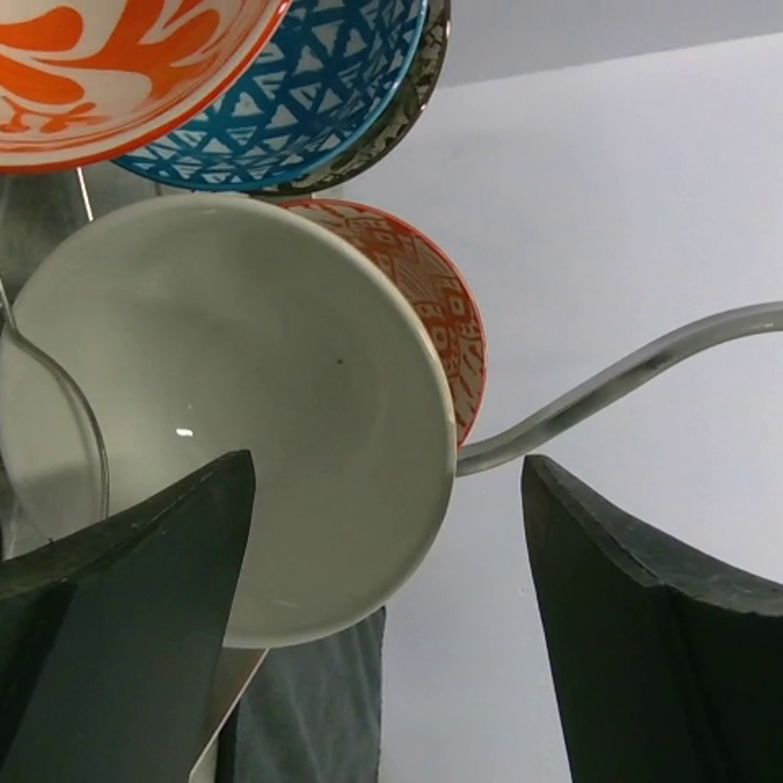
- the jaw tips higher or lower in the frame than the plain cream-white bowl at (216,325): Lower.
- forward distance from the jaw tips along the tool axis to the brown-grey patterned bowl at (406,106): 12.2 centimeters.
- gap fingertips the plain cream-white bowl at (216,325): 6.1 centimeters.
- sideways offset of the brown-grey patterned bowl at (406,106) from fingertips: Right by 0.4 centimeters.
